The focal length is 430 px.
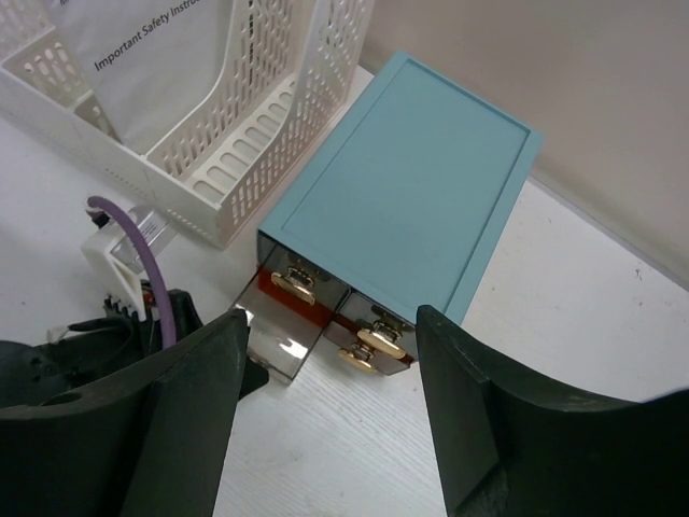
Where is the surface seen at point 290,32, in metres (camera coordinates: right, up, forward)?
(-0.063, 0.255, 0.471)

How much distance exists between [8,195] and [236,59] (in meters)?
0.27

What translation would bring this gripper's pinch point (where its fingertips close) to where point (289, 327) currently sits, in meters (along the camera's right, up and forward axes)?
(-0.053, -0.048, 0.281)

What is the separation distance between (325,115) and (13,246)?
348mm

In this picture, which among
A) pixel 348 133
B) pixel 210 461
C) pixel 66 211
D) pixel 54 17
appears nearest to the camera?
pixel 210 461

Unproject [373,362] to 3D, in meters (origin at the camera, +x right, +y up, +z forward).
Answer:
(0.025, -0.094, 0.398)

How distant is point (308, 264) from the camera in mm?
310

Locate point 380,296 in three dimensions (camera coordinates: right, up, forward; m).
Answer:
(0.024, -0.025, 0.303)

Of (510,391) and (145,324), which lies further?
(145,324)

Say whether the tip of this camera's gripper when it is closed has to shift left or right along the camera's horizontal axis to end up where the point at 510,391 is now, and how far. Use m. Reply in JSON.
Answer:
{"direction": "right", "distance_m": 0.034}

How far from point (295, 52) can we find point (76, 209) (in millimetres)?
305

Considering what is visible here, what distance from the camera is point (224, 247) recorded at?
44.2 cm

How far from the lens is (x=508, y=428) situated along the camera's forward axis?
0.07 m

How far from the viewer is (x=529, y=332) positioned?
48.0cm

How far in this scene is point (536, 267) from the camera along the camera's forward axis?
51.5 centimetres

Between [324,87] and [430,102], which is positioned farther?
[324,87]

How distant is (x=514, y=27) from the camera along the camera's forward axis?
454mm

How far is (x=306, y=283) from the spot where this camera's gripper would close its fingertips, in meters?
0.18

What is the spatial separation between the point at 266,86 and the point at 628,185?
17.95 inches

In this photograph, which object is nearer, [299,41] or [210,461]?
[210,461]

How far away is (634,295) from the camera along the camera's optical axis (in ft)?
1.73

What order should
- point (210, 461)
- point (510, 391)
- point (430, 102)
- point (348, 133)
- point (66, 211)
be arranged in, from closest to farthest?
point (510, 391) < point (210, 461) < point (348, 133) < point (430, 102) < point (66, 211)

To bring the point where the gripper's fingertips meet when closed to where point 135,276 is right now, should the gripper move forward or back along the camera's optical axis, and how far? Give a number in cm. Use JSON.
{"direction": "forward", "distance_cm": 12.2}

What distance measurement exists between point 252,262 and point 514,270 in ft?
1.00

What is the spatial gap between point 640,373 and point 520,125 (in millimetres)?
326

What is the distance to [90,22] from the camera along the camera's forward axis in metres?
0.28

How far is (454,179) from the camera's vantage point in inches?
13.98
